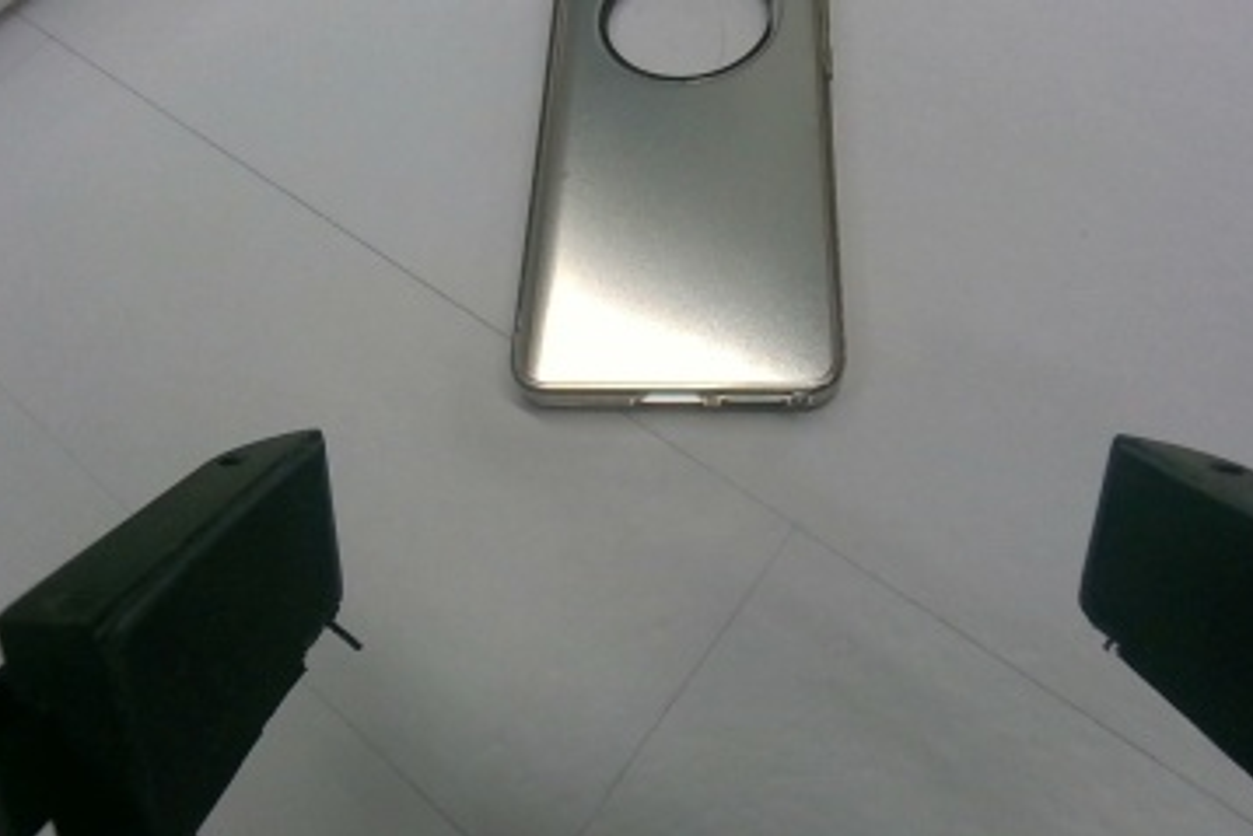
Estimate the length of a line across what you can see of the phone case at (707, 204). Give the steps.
Physical span ≈ 8.2 cm
Opposite edges: (530, 204), (834, 204)
Span in pixels = 834 - 530 = 304 px
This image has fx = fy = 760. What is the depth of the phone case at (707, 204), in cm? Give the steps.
Distance from the camera = focal length · physical span / span in pixels = 760 · 8.2 / 304 = 20.5 cm
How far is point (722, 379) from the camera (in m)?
0.185
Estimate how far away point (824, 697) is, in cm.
15.7
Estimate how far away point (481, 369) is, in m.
0.195
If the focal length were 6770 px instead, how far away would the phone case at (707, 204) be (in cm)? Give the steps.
Distance from the camera = focal length · physical span / span in pixels = 6770 · 8.2 / 304 = 182.6 cm
